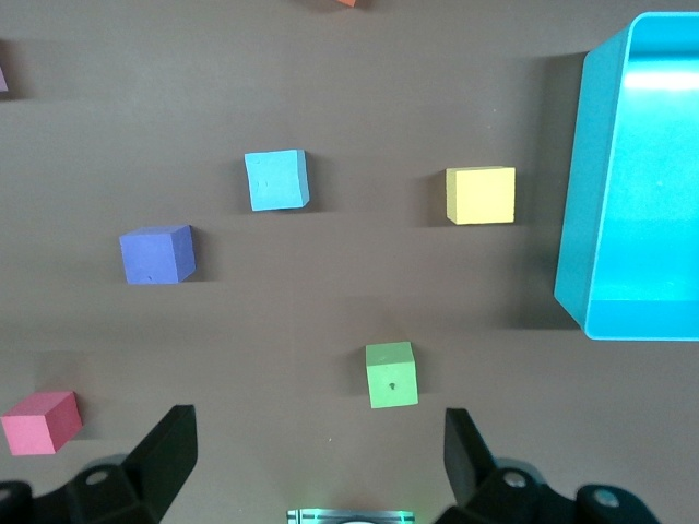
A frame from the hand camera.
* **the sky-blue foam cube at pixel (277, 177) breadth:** 6.5cm
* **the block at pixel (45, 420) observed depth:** 54.7cm
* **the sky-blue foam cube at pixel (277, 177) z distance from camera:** 46.6cm
